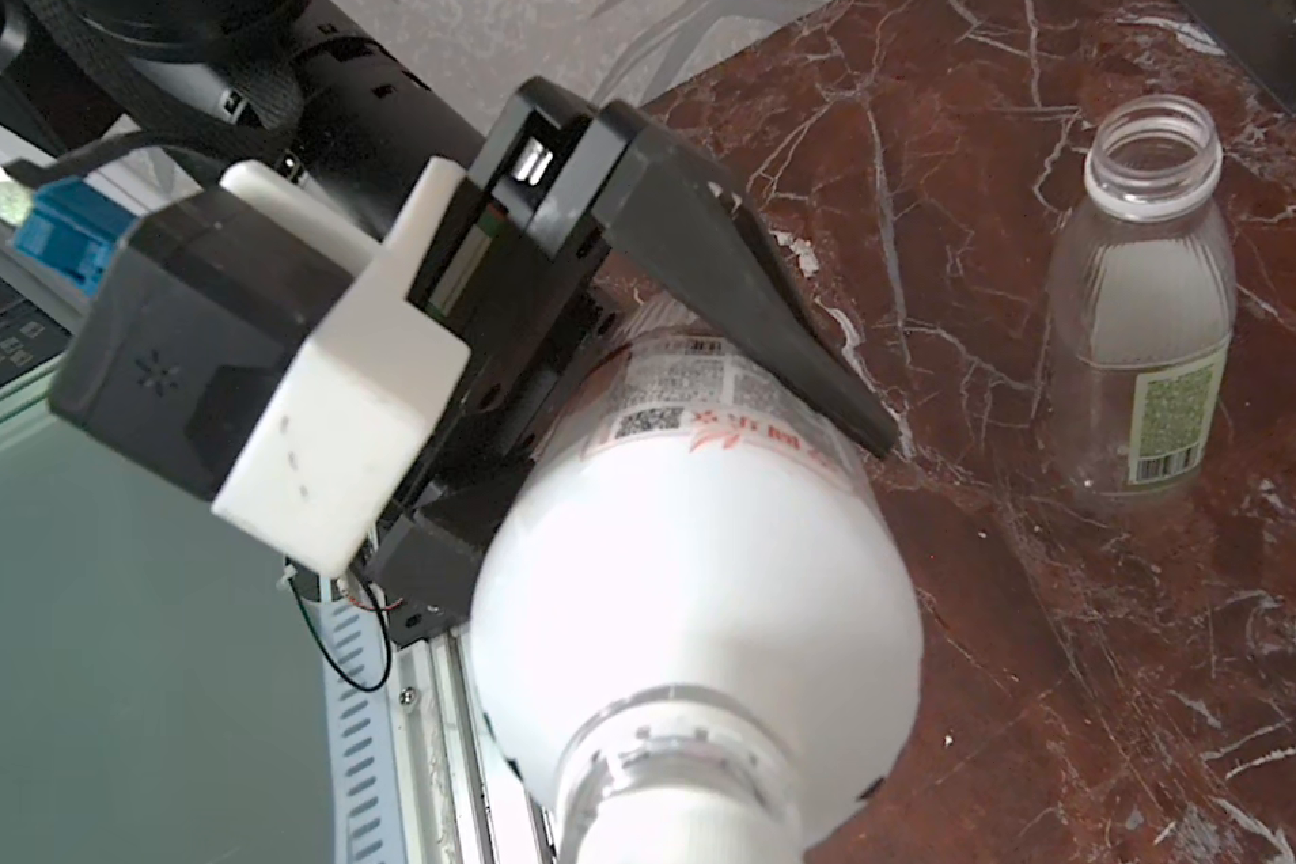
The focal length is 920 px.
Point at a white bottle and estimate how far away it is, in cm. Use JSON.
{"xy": [693, 609], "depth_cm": 13.5}
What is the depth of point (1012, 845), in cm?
38.6
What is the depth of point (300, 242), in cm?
14.0
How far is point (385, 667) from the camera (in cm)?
53.8
